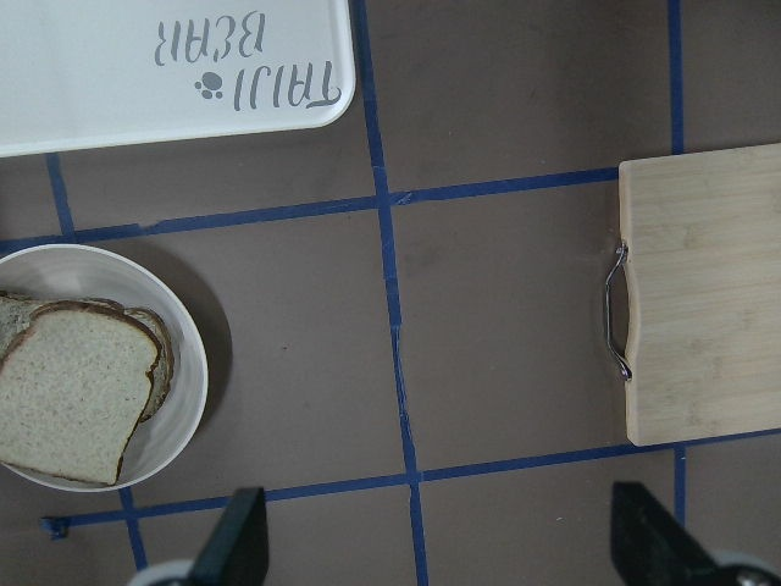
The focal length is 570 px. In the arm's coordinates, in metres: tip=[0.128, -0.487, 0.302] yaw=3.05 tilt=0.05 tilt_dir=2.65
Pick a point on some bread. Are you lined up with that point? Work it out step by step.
Bread: pixel (77, 371)
Spot straight below the gripper: (390, 315)
Gap right in the picture ≈ -0.232 m
Gap up in the picture ≈ -0.028 m
Picture right, in the arm's axes = (cos(yaw), sin(yaw)) = (cos(3.05), sin(3.05)) = (-0.996, 0.091)
Picture up, in the arm's axes = (-sin(yaw), cos(yaw)) = (-0.091, -0.996)
Move = gap right × picture right + gap up × picture up = -0.232 × (-0.996, 0.091) + (-0.028) × (-0.091, -0.996) = (0.234, 0.007) m
Goal = tip + move = (0.128, -0.487) + (0.234, 0.007) = (0.362, -0.480) m
Distance to move = √(0.234² + 0.007²) = 0.234 m
Lined up (within 0.02 m)? 0.234 ≥ 0.02, so no
